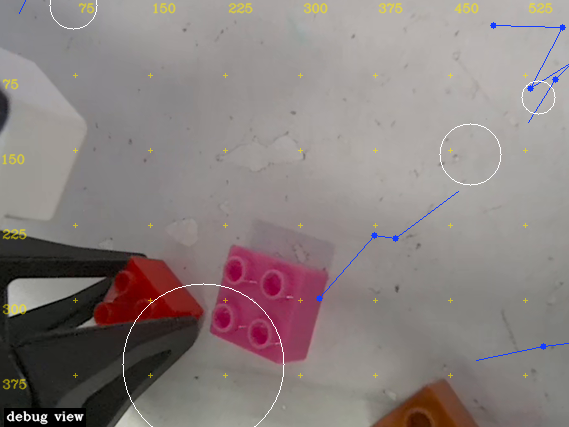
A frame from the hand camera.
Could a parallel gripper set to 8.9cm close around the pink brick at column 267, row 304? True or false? true
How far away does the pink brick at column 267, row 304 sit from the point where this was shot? around 19.1cm
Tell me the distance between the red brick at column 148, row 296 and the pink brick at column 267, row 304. around 5.3cm
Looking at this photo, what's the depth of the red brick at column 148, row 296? around 21.7cm
